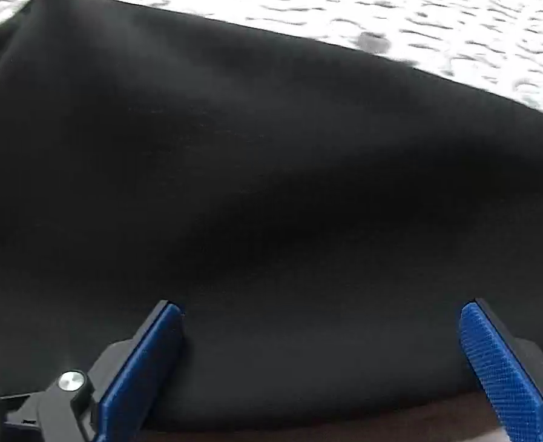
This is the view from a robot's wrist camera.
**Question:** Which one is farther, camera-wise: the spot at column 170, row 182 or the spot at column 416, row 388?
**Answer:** spot at column 170, row 182

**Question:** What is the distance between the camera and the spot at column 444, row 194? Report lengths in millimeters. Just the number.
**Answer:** 143

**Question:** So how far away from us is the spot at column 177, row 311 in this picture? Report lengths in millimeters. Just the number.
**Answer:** 117

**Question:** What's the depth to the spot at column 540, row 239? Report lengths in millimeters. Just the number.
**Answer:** 141

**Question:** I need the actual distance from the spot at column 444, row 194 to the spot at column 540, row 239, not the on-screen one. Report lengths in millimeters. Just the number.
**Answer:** 58

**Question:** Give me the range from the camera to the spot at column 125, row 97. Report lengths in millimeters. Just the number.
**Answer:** 140

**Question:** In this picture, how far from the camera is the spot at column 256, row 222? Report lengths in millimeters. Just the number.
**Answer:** 134

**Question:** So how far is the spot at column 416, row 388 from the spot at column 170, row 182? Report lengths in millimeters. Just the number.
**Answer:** 115

